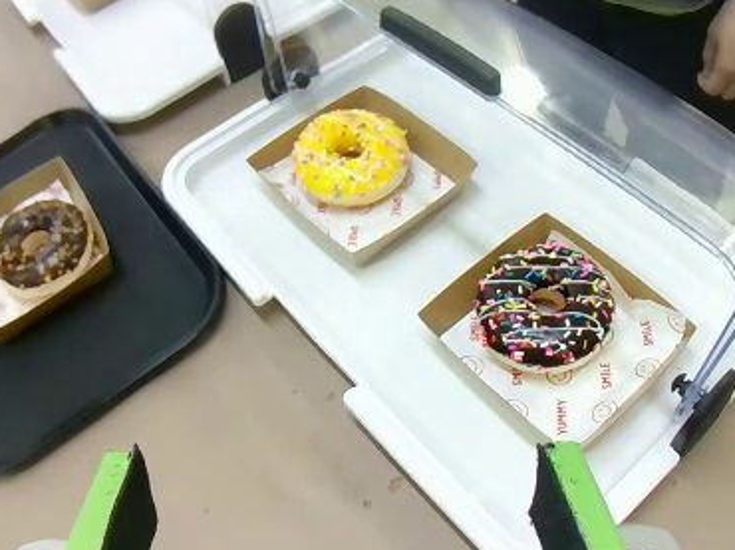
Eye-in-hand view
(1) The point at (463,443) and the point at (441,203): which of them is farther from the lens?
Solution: the point at (441,203)
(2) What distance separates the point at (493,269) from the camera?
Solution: about 19.0 inches
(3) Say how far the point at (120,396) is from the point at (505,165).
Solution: about 13.7 inches
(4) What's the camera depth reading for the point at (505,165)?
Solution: about 22.3 inches
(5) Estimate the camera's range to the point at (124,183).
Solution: about 24.4 inches
